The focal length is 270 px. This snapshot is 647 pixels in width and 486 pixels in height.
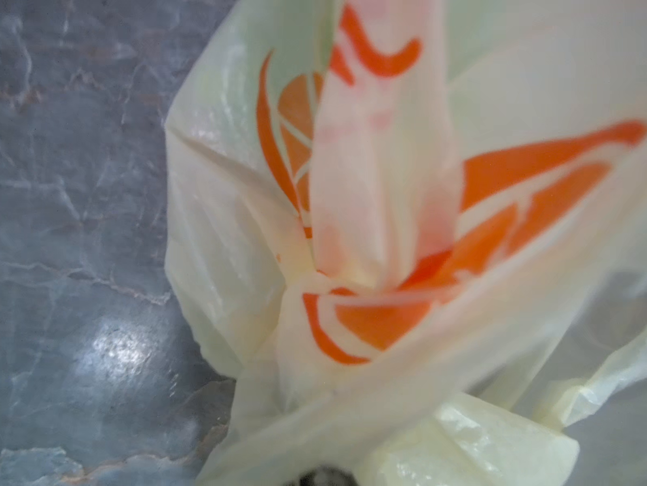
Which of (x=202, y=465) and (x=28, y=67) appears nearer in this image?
(x=28, y=67)

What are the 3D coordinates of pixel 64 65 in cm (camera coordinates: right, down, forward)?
(-9.6, -6.1, 8.9)

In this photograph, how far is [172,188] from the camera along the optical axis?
10.3 centimetres

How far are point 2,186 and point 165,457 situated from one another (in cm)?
11.3

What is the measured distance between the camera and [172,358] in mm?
106

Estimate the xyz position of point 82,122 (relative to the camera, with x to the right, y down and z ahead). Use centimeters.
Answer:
(-9.0, -4.2, 9.1)

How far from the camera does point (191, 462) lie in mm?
110

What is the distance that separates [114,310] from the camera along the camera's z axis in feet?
0.321

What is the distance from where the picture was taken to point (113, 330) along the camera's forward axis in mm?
98

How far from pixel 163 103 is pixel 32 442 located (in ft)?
0.417

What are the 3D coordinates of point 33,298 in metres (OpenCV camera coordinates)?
(-0.105, 0.019, 0.088)

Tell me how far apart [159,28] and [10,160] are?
71 millimetres

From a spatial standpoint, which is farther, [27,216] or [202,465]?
[202,465]

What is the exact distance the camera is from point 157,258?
10.2 cm

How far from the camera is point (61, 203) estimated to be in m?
0.090

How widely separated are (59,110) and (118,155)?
0.078 ft

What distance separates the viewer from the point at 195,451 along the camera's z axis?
110mm

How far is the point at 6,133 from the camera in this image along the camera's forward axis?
0.274 feet

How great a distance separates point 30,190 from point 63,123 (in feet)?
0.084

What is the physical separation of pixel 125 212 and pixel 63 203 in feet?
0.068
